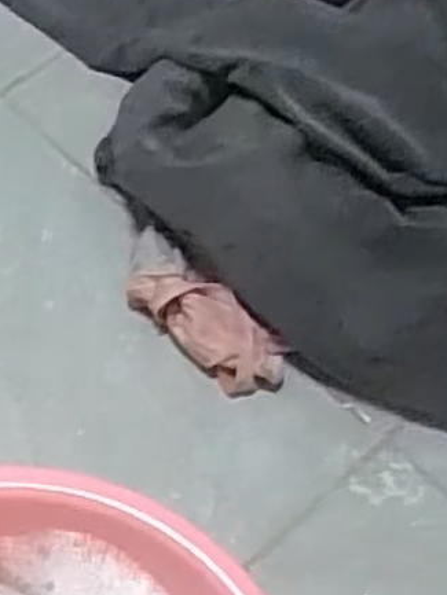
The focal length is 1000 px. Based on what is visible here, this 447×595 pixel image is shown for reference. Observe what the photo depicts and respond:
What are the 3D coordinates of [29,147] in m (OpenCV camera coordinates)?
(-0.149, -0.115, 0.773)

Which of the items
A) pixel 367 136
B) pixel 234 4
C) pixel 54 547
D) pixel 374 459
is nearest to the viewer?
pixel 54 547

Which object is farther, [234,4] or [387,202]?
[234,4]

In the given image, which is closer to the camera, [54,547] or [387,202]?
[54,547]

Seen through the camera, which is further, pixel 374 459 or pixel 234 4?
pixel 234 4

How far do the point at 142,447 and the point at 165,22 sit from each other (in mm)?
353

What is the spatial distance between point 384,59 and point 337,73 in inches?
1.35

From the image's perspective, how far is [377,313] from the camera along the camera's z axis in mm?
618

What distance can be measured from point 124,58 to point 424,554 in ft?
1.453

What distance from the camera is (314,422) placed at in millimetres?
649

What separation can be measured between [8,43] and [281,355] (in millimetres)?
362

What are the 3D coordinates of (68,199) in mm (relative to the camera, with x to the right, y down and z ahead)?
(-116, -72, 747)

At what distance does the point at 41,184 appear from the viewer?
0.753 meters

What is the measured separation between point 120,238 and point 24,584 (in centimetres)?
29.9

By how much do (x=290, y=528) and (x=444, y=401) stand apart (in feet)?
0.411

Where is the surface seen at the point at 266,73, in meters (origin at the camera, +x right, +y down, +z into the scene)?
(0.028, -0.152, 0.703)

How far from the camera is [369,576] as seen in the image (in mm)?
593

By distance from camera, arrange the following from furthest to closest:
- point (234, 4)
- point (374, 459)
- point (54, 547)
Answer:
point (234, 4) → point (374, 459) → point (54, 547)

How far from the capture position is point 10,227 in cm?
72.3

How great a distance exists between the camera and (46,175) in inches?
29.90

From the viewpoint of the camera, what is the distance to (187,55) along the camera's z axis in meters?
0.740

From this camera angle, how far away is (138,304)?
0.676 m

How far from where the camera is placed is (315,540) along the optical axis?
23.71 inches
